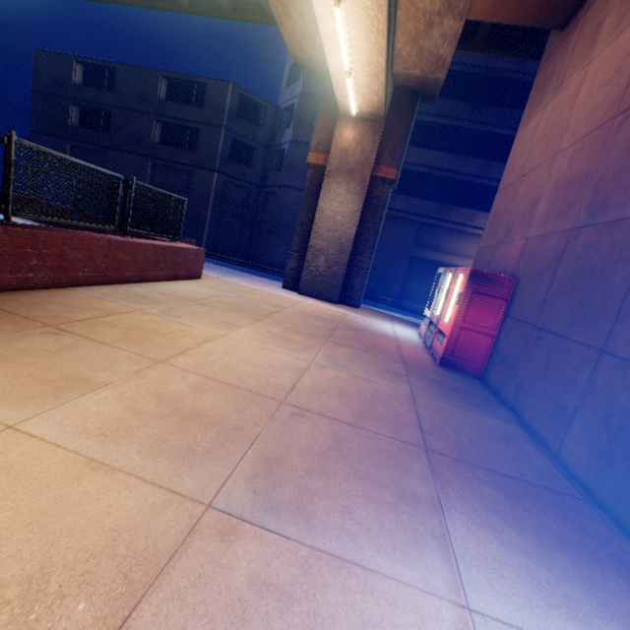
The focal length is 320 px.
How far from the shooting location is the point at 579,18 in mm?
6352

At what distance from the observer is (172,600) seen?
1.38 metres

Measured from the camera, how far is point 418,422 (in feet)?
12.0

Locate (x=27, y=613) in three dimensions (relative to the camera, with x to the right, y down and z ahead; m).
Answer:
(-1.12, 1.16, 1.22)

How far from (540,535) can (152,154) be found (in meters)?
29.2

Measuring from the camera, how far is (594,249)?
3.96 metres

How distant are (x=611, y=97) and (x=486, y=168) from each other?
1758 cm

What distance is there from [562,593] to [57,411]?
141 inches

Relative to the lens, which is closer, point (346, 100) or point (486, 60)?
point (346, 100)

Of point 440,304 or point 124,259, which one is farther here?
point 440,304

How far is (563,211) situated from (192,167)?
2442 centimetres

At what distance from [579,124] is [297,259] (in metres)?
8.31

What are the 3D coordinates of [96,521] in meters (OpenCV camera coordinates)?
(-1.14, 1.07, 1.64)

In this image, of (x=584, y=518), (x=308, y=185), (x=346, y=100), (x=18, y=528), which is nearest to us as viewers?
(x=18, y=528)

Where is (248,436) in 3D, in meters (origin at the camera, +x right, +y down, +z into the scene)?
(-0.56, 1.02, 2.64)

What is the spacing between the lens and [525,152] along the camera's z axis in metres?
7.29

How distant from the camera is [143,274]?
7.18m

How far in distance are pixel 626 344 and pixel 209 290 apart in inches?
308

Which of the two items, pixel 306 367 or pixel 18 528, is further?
pixel 306 367

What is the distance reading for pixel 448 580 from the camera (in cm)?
179

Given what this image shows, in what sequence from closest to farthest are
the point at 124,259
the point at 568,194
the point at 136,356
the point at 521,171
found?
the point at 136,356 < the point at 568,194 < the point at 124,259 < the point at 521,171

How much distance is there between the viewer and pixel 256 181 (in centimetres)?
2486

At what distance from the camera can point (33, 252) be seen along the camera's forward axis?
4.81 metres
